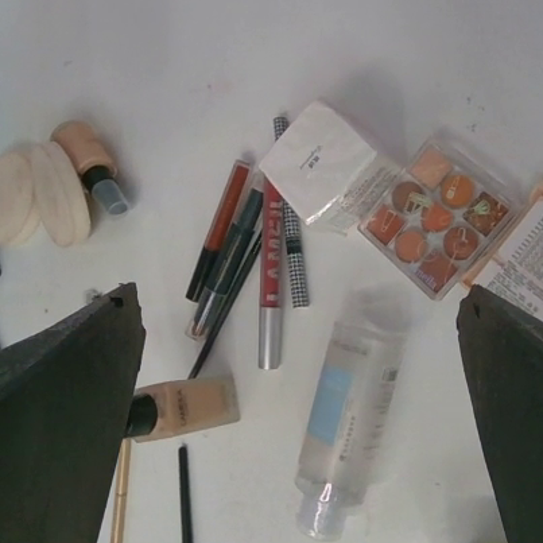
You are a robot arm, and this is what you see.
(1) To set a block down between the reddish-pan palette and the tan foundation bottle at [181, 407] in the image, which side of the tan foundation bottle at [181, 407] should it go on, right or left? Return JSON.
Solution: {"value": "right"}
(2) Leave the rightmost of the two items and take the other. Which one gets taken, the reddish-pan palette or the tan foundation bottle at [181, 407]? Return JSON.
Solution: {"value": "the tan foundation bottle"}
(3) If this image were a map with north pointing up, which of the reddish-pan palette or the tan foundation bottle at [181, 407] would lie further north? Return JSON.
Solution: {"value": "the reddish-pan palette"}
